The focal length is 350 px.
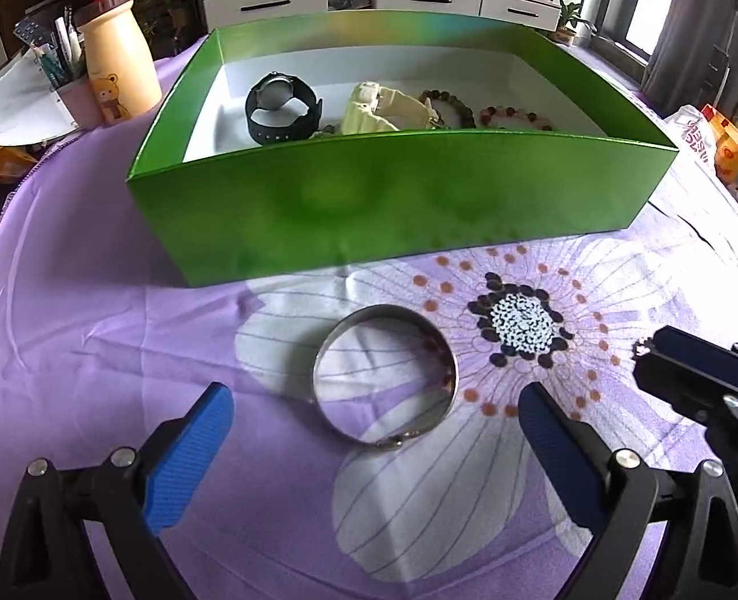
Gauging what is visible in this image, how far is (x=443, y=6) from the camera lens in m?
1.34

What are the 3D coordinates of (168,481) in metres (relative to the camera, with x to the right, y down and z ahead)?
(-0.049, 0.045, 0.067)

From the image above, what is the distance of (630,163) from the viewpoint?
0.445 ft

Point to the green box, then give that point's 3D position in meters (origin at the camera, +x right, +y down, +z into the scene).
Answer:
(391, 207), at (0.009, -0.038, 0.142)

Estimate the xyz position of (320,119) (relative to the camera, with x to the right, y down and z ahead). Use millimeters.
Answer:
(-36, -134, 237)

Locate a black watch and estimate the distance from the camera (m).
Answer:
(279, 108), 0.248 m

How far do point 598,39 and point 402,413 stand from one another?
311.0 cm

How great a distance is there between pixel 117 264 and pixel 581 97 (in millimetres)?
339

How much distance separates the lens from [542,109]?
0.25 meters

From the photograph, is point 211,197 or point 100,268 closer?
point 211,197

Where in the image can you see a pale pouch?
(383, 111)

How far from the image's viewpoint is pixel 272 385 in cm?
14.0

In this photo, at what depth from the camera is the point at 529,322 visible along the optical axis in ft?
0.52

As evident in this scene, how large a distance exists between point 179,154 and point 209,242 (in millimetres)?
59

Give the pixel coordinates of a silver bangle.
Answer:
(385, 376)

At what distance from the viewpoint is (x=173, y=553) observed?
0.10m

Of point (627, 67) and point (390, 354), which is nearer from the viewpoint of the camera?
point (390, 354)

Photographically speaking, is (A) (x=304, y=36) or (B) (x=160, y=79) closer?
(A) (x=304, y=36)

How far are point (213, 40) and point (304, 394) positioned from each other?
0.857 ft

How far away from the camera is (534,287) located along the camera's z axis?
0.17 meters

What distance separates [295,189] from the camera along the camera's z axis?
0.401 ft
